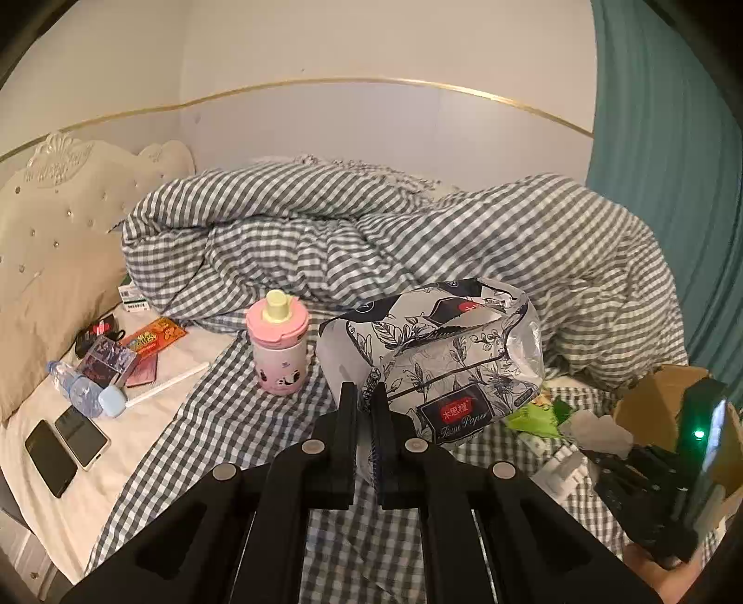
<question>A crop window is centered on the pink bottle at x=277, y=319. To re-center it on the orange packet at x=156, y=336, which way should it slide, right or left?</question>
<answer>left</answer>
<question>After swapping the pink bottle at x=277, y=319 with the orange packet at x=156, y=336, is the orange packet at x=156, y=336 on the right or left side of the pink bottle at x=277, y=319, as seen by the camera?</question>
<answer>right</answer>
